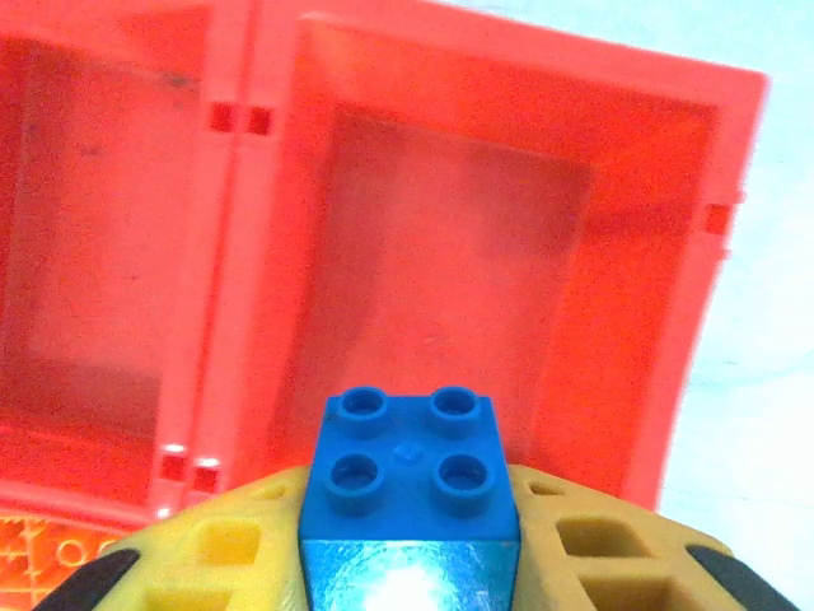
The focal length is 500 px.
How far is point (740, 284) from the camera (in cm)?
19.8
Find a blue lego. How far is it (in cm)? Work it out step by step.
Position in the image: (408, 518)
Opposite edges: (304, 499), (511, 497)
Size in pixels = sqrt((511 - 304)**2 + (499 - 497)**2) = 207 px
Physical size ~ 2.9 cm
Distance from the camera = focal length * physical size / size in pixels = 500 * 2.9 / 207 = 7.0 cm
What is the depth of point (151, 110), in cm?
18.9
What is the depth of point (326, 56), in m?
0.135
